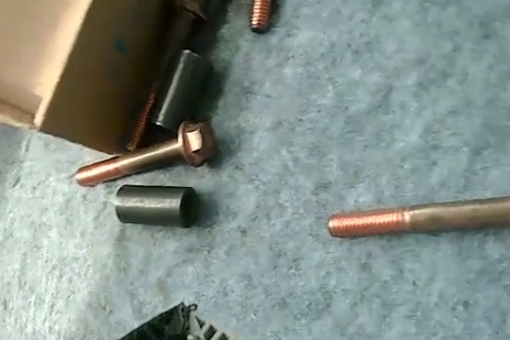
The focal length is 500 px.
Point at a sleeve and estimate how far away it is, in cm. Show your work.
Position in the image: (155, 207)
Edge pixels: (113, 203), (195, 207)
Size in pixels = sqrt((195 - 113)^2 + (207 - 203)^2) = 82 px
Physical size: about 3.8 cm
Depth = focal length * physical size / size in pixels = 500 * 3.8 / 82 = 23.2 cm
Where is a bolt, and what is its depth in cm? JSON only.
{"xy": [148, 160], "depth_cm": 22.4}
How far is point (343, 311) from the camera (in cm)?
19.3
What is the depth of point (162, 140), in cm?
23.4
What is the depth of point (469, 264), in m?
0.176
